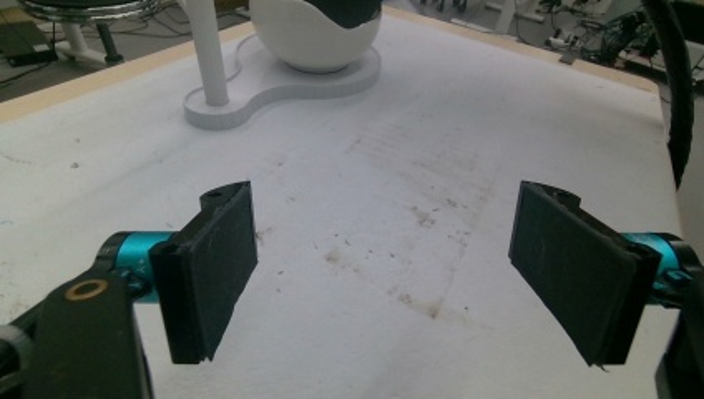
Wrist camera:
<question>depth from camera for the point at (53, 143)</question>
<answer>0.281 metres</answer>
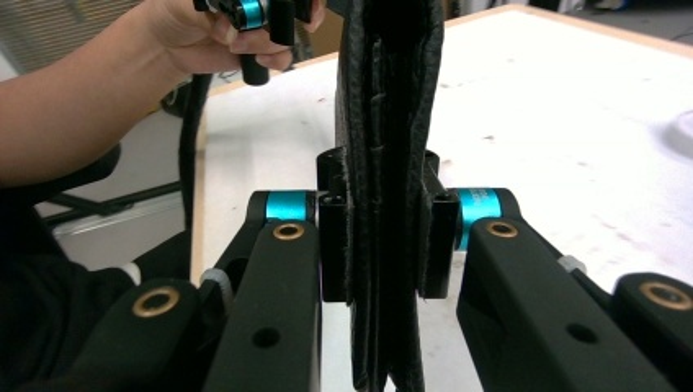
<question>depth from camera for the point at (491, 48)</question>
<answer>0.472 metres</answer>
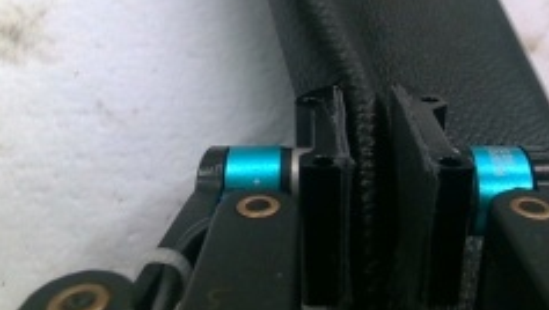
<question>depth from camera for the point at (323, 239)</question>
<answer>0.083 metres</answer>
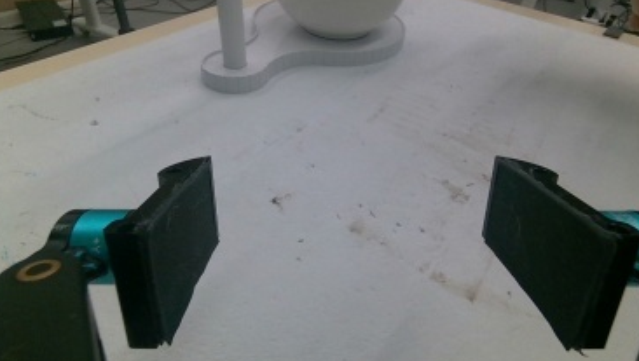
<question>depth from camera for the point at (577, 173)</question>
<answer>0.274 metres</answer>
